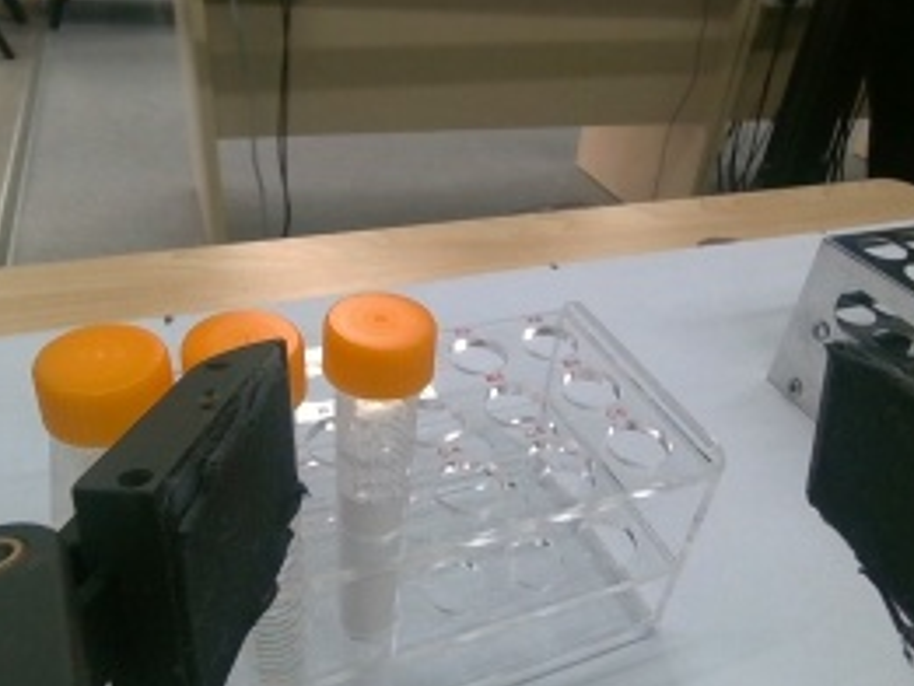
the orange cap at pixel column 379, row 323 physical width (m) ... 0.019
